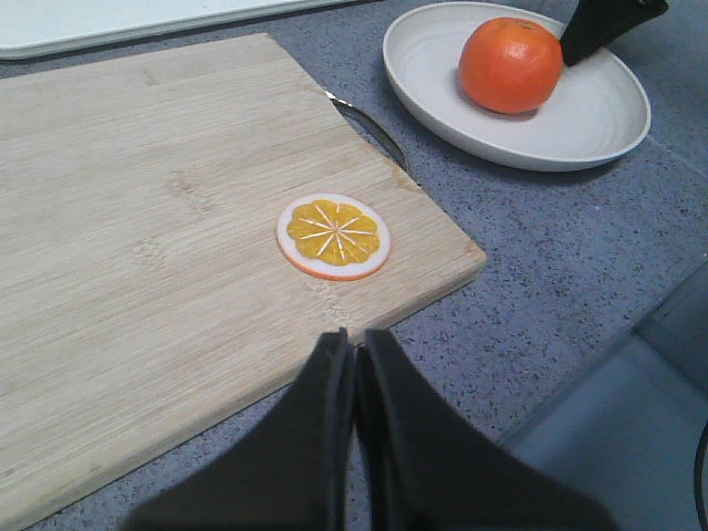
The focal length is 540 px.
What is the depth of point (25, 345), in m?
0.216
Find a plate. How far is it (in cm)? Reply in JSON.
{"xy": [595, 116], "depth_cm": 41.9}
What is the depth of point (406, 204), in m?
0.304
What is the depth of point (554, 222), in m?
0.340
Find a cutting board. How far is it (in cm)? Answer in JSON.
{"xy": [156, 309], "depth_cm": 23.6}
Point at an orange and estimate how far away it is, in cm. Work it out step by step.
Pixel: (510, 71)
Edges: (463, 51), (559, 79)
Size in the image = √((559 − 463)² + (79 − 51)²) = 100 px
True size ≈ 6.9 cm
Depth = focal length × true size / size in the image = 540 × 6.9 / 100 = 37.3 cm
